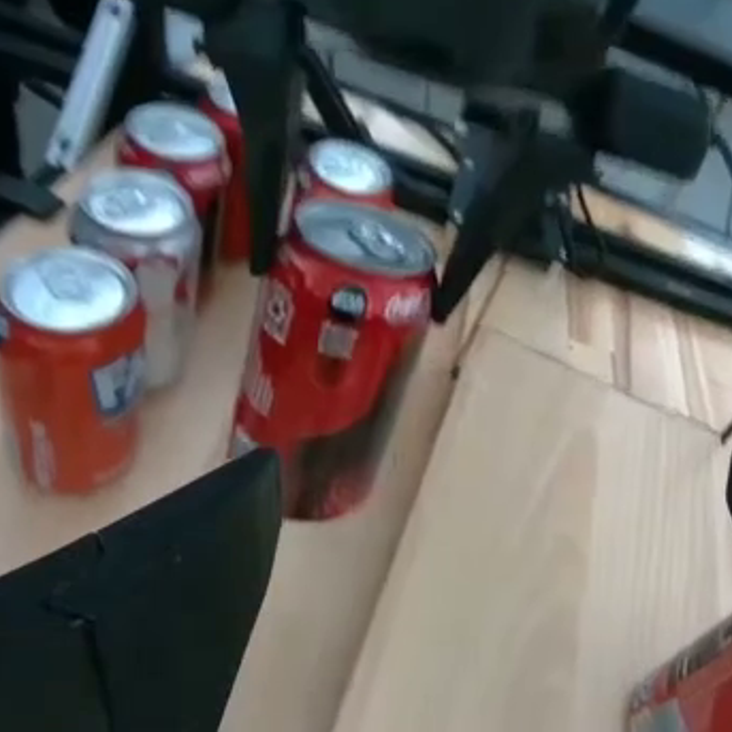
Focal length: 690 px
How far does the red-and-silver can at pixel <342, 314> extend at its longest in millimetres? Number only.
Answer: 131
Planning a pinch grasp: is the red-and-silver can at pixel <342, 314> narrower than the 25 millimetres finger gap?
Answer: no
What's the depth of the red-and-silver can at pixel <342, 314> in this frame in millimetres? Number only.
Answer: 232
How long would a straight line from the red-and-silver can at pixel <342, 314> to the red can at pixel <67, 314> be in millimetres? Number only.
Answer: 144
